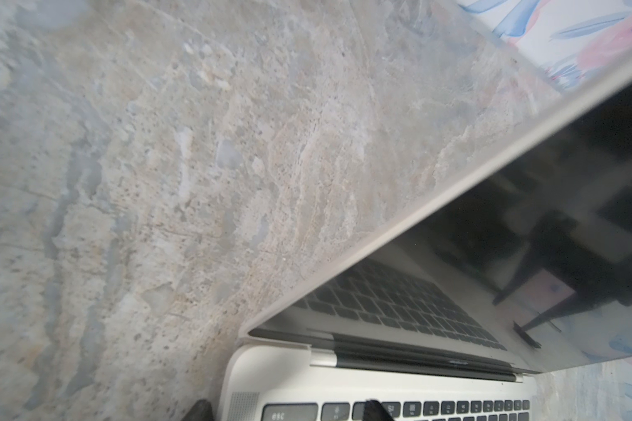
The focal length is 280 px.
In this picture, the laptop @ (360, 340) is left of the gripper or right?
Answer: right
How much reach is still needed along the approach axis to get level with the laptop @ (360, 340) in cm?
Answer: 2.1 centimeters
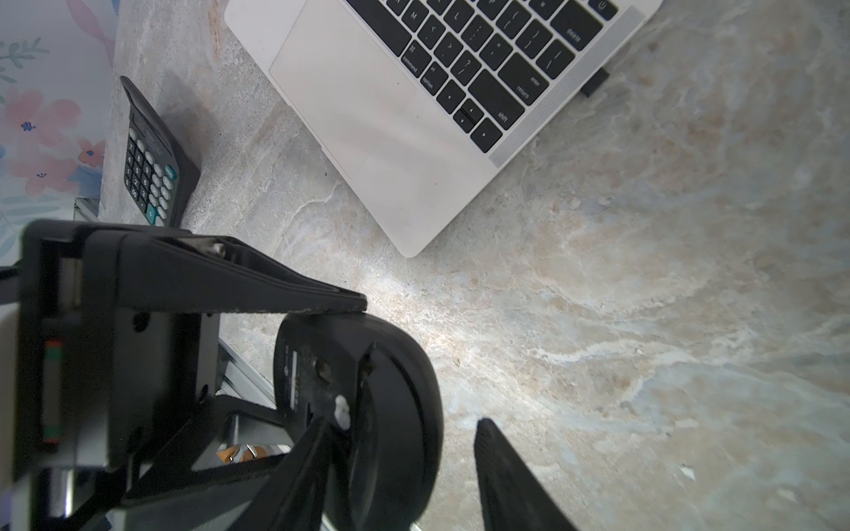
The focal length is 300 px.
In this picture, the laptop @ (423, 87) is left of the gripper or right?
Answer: right
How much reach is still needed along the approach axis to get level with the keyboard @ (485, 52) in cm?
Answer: 18.4 centimeters
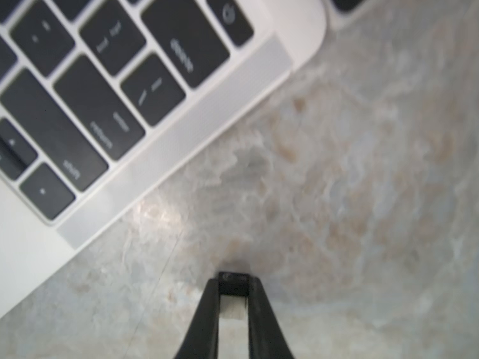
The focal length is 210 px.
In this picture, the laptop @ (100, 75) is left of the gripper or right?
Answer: left
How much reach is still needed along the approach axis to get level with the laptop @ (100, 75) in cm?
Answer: 1.3 centimeters
